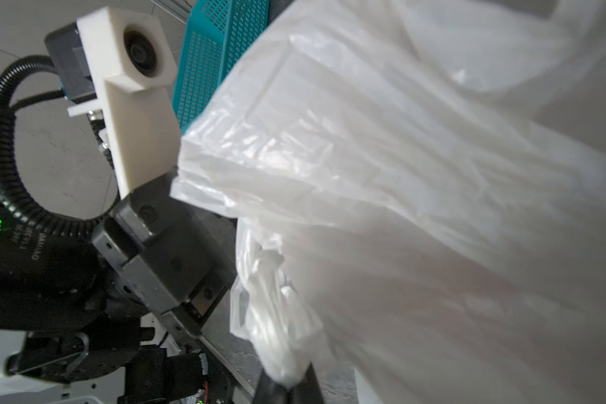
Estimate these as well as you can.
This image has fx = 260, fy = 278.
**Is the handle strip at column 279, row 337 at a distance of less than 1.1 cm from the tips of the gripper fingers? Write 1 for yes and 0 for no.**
0

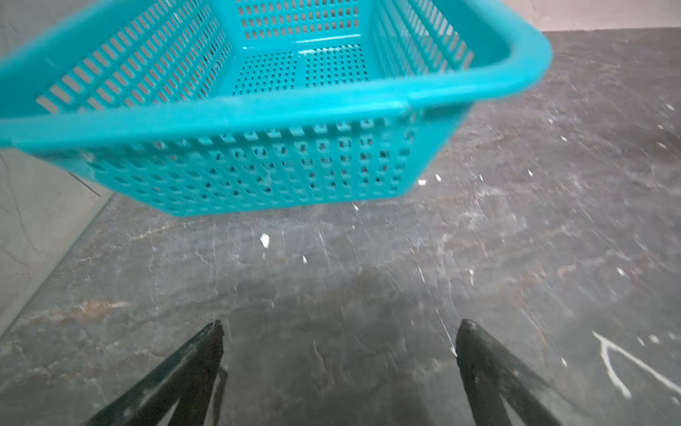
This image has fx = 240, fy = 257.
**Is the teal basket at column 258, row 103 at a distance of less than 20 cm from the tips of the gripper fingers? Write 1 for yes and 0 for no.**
1

